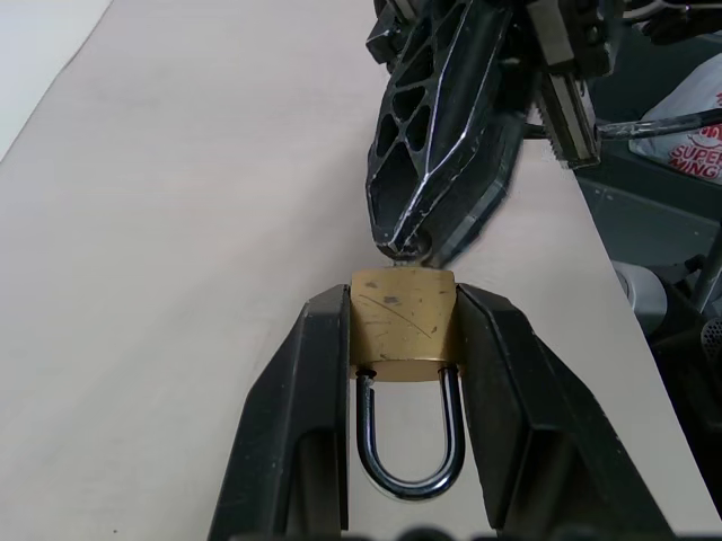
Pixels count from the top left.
From the camera, how far is the spot at pixel (62, 349) in millimeters? Answer in a sentence.
=> From where the picture was taken, the spot at pixel (62, 349) is about 206 mm away.
Nearer to camera: the spot at pixel (191, 166), or the spot at pixel (381, 475)? Answer in a sentence.
=> Of the spot at pixel (191, 166) and the spot at pixel (381, 475), the lower depth value goes to the spot at pixel (381, 475).
From the viewpoint of this shot, is the small brass padlock @ (404, 336) under 40 mm away? Reply YES or NO.
=> NO
Camera distance of the spot at pixel (475, 443) in millimeters? Answer in a sentence.
=> Along the camera's viewing axis, the spot at pixel (475, 443) is 81 mm out.
Of the spot at pixel (678, 455) and the spot at pixel (256, 229), which one is farther from the camera? Answer in a sentence.
=> Of the pair the spot at pixel (256, 229) and the spot at pixel (678, 455), the one farther out is the spot at pixel (256, 229).
The spot at pixel (6, 142) — depth in millimeters? Answer in a sentence.
=> The spot at pixel (6, 142) is at a depth of 286 mm.
How far is the small brass padlock @ (404, 336) to the spot at pixel (678, 455) in millimeters? Answer in a sentence.
=> From the small brass padlock @ (404, 336) to the spot at pixel (678, 455) it is 180 mm.
